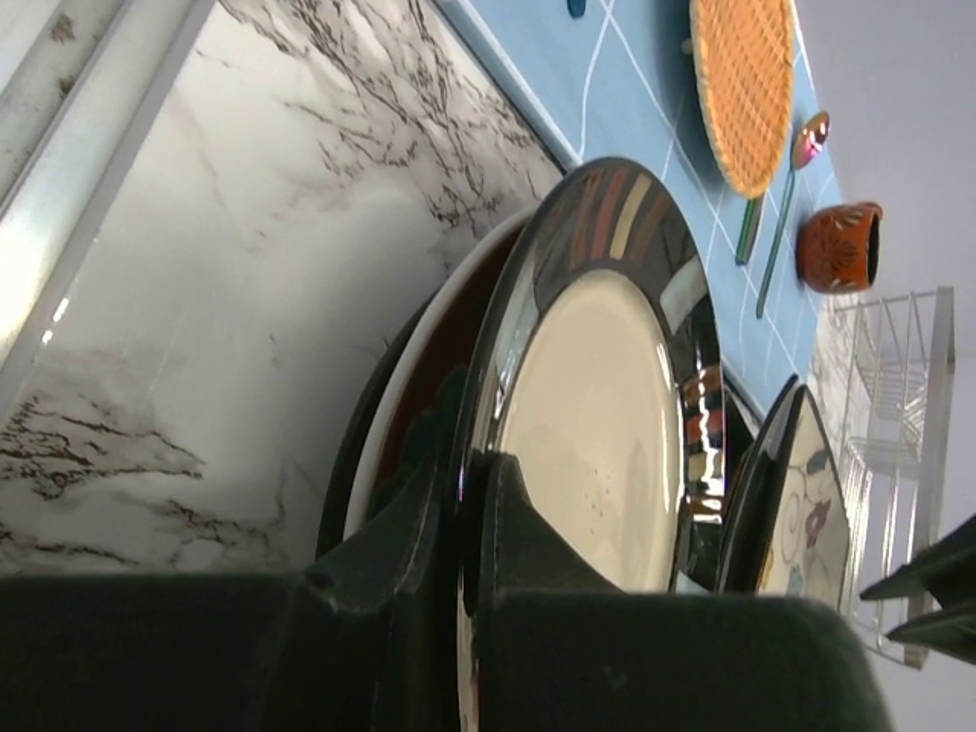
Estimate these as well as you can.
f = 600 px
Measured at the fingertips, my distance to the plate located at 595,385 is 3.4 inches.
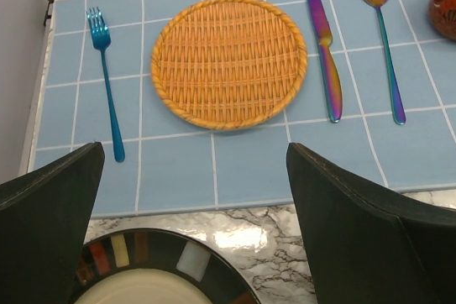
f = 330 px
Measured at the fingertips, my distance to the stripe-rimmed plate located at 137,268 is 7.4 inches.
